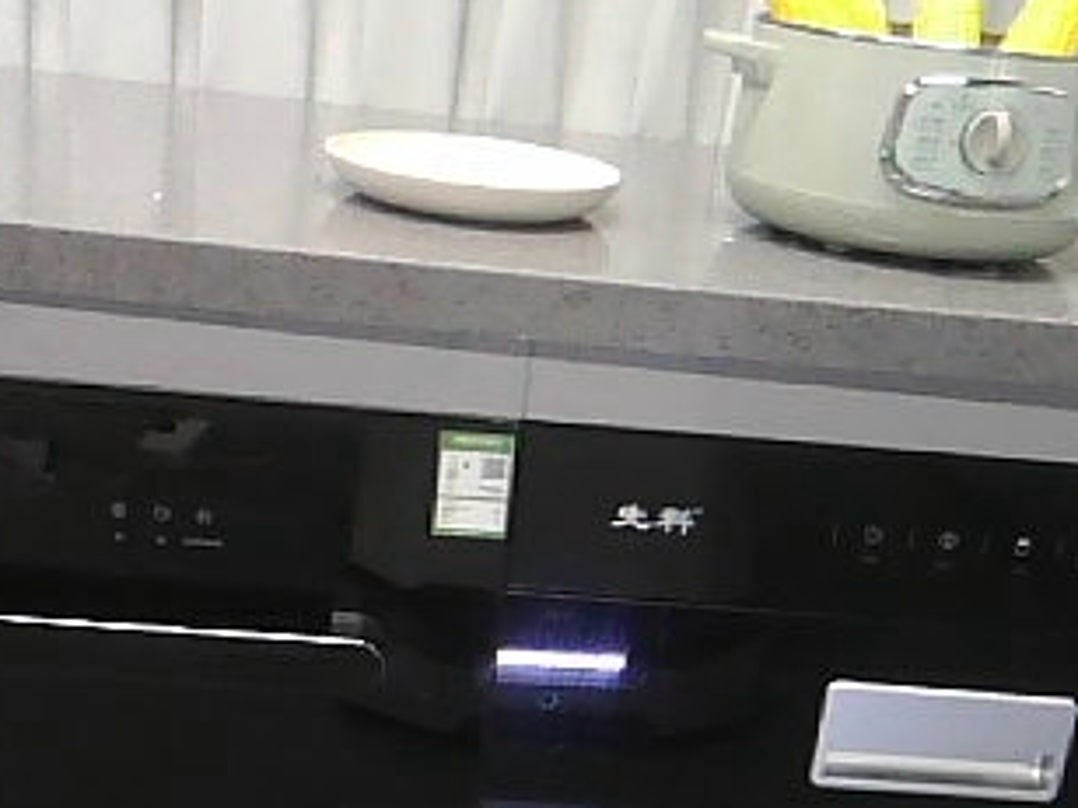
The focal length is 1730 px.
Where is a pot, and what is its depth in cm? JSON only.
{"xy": [887, 145], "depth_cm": 111.1}
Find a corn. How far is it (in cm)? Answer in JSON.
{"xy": [950, 8], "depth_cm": 121.4}
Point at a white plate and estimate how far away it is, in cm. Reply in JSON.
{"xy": [498, 197], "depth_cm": 111.9}
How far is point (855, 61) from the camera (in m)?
1.110
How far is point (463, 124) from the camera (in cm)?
155.0
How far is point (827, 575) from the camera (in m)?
1.071
